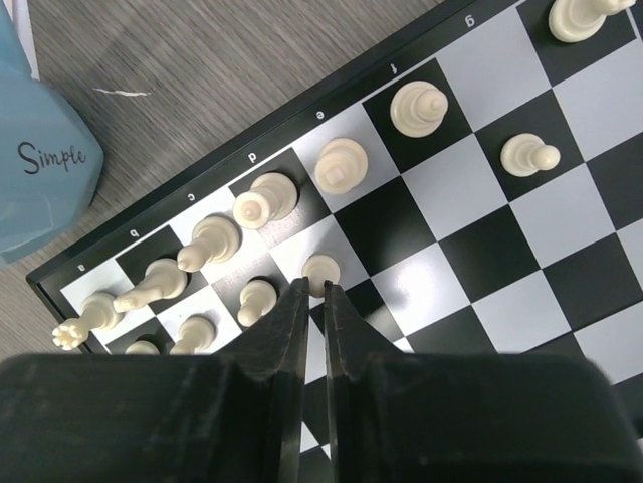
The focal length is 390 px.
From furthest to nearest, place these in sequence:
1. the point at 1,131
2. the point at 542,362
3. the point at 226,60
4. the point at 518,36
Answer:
the point at 226,60, the point at 518,36, the point at 1,131, the point at 542,362

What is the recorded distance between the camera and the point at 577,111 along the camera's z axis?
0.145 meters

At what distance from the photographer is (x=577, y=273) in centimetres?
16.0

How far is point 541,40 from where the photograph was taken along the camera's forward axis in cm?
14.0

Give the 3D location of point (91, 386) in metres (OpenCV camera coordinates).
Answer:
(-0.019, 0.012, 0.032)

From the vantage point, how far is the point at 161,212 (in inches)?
6.60

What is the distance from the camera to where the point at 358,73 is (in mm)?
149

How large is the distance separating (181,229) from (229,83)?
66 mm

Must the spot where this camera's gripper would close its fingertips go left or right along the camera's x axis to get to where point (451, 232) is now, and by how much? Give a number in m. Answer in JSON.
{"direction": "right", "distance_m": 0.055}

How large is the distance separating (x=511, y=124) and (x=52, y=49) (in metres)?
0.195

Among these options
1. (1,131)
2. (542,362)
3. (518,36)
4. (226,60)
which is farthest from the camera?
(226,60)

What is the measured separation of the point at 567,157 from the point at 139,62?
0.591ft

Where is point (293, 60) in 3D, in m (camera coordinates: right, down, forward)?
(-0.012, -0.075, 0.164)

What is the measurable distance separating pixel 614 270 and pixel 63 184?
0.711 feet

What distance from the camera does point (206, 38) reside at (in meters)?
0.164

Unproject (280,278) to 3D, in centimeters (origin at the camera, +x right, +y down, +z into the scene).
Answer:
(-1.8, 1.6, 17.1)

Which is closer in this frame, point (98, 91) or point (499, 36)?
point (499, 36)

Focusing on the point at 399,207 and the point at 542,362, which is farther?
the point at 399,207

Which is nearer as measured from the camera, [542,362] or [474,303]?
[542,362]

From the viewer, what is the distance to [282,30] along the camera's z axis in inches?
6.35

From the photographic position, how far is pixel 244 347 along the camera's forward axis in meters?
0.082

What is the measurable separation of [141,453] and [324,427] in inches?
6.90

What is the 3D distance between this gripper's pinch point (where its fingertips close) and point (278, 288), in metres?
0.028

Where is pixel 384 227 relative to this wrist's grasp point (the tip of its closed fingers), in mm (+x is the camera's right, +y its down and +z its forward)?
(28, -23, 12)

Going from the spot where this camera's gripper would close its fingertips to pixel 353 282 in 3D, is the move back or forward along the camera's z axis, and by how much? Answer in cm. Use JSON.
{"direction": "forward", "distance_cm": 1.9}

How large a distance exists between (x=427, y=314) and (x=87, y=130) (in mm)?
167

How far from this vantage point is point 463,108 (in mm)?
148
